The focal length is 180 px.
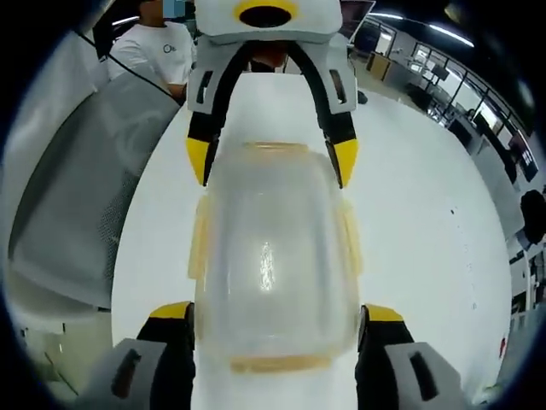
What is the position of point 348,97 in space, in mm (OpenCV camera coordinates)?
(54, -87, 100)

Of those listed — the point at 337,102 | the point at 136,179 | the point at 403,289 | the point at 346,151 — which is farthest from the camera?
the point at 136,179

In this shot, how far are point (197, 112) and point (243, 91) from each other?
13.12 inches

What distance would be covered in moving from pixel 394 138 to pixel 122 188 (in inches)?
22.14

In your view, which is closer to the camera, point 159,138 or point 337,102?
point 337,102

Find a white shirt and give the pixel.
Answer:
(160, 51)

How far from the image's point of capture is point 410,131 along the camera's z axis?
353 mm

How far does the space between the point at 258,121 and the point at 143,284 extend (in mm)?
311

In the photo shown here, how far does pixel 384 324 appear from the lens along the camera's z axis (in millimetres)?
69

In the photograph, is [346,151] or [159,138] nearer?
[346,151]

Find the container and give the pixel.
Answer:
(273, 260)

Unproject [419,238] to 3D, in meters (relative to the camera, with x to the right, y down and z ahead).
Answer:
(0.222, 0.032, 0.206)

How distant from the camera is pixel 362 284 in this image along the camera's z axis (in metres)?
0.176

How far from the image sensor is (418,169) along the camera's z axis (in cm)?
27.7

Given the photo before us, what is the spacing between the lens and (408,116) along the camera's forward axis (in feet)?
1.327

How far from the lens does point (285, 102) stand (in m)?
0.333

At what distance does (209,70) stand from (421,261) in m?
0.329

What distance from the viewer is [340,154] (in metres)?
0.129

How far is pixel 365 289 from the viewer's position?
0.174 meters
